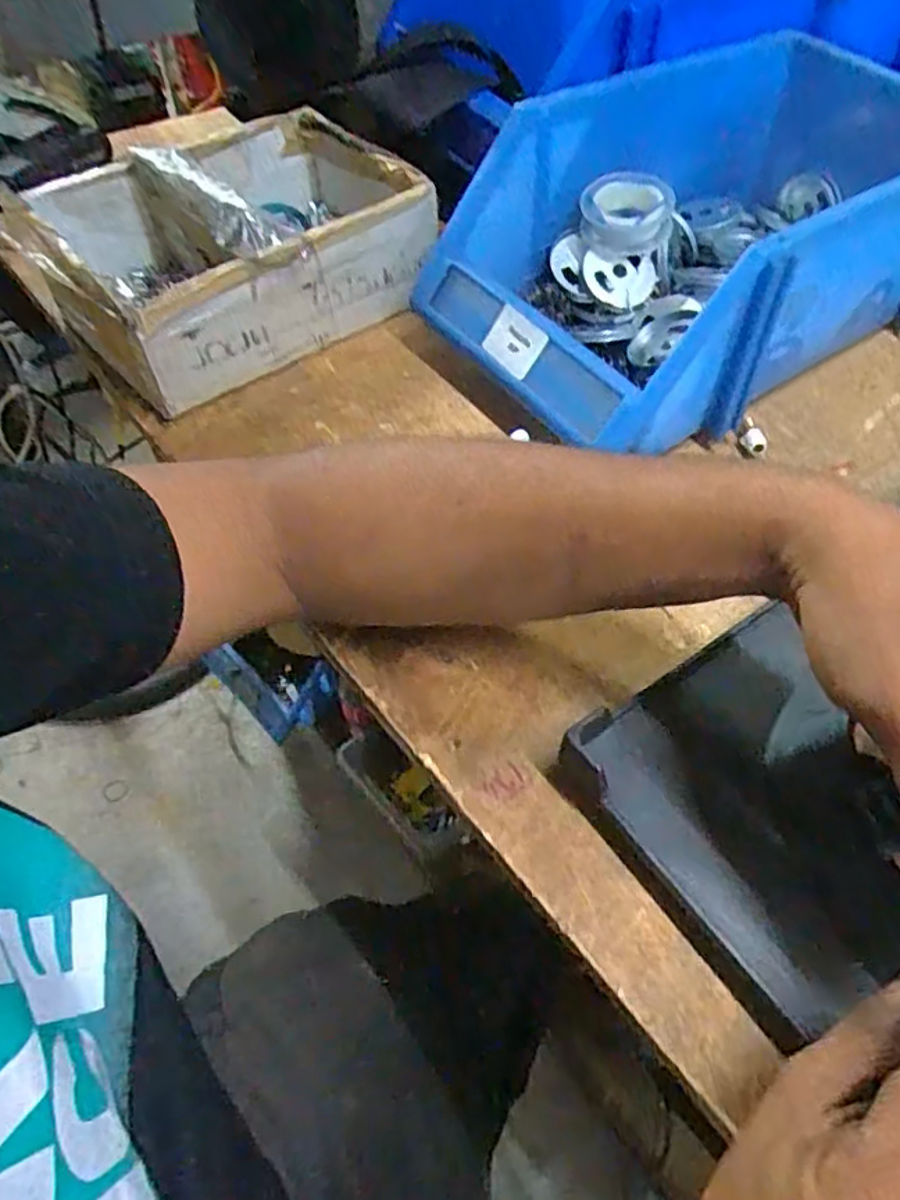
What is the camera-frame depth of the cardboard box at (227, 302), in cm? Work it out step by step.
Opposite edges: (47, 314), (434, 189)
Real size parallel to the image plane ~ 26.3 cm
Size in the image = sqrt((434 - 47)**2 + (314 - 189)**2) = 407 px
Focal length ~ 770 px
Distance from the camera = focal length * real size / size in the image = 770 * 26.3 / 407 = 49.8 cm
